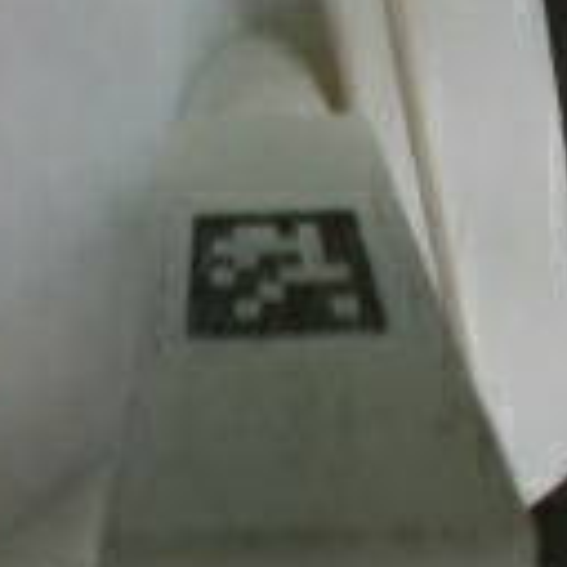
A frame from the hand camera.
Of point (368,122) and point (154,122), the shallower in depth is point (368,122).
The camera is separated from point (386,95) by 115 mm.
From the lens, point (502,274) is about 124 mm away.
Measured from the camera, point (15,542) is 148 mm away.
